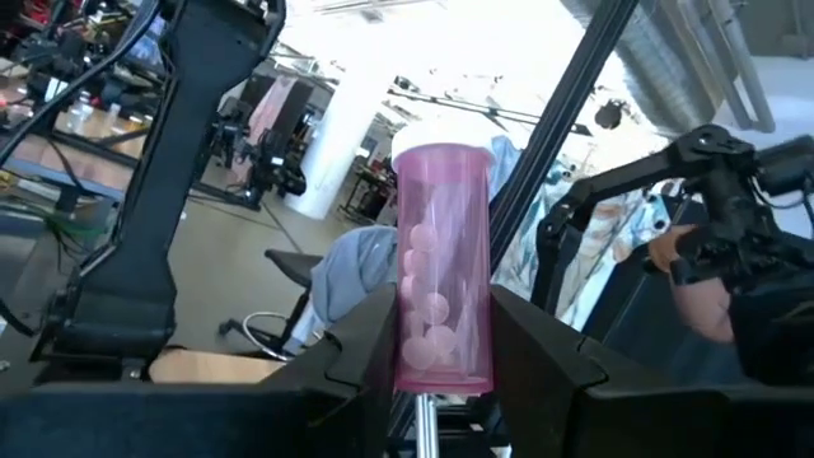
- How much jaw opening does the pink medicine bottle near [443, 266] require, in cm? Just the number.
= 2.2
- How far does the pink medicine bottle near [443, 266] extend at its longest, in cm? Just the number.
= 5.8
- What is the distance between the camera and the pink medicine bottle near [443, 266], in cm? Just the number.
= 9.5
